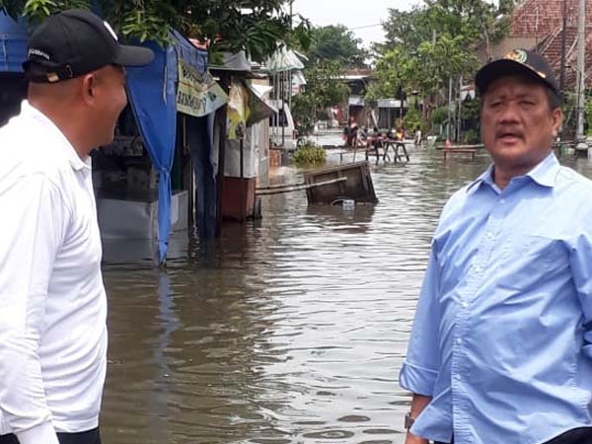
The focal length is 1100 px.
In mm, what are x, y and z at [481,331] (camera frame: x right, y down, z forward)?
(477, 281, 2834)

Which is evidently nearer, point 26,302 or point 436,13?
point 26,302

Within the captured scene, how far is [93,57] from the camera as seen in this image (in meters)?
2.59

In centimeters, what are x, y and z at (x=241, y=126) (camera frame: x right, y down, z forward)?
(-70, -122, 1422)

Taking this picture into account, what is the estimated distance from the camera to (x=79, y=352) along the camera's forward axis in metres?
2.52

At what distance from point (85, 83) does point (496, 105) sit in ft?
3.75

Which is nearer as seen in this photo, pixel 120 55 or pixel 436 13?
pixel 120 55

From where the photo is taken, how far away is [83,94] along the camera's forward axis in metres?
2.62

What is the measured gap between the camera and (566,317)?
9.26 ft

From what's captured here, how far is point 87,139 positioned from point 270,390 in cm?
433

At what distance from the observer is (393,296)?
1003 centimetres

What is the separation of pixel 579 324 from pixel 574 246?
0.22 meters

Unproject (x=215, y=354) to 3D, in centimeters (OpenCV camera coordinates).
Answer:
(-56, 93, 773)

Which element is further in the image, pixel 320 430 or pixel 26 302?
pixel 320 430

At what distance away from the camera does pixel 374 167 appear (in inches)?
1255

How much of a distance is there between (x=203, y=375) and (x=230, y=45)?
4972 millimetres

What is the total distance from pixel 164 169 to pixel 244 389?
4455mm

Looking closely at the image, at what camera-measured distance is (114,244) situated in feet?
41.8

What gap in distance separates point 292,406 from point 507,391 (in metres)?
3.73

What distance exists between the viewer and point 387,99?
7130cm

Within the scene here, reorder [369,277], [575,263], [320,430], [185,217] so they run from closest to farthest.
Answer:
[575,263] < [320,430] < [369,277] < [185,217]

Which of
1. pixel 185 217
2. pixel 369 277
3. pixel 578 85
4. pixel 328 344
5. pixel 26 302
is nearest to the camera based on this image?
pixel 26 302

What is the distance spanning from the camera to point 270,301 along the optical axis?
386 inches
